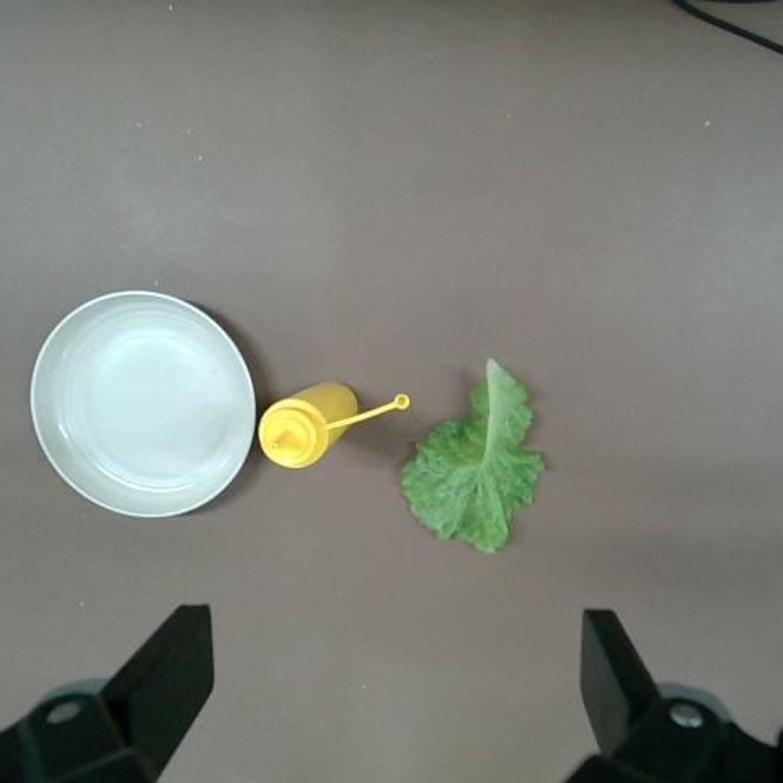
After rotating the photo 90 degrees counterclockwise, is the yellow squeeze bottle seen at column 300, row 424 lower or higher than the green lettuce leaf?
lower

Suppose the yellow squeeze bottle seen at column 300, row 424 is pushed on its right side, camera view. Does it slide toward the green lettuce leaf?
no

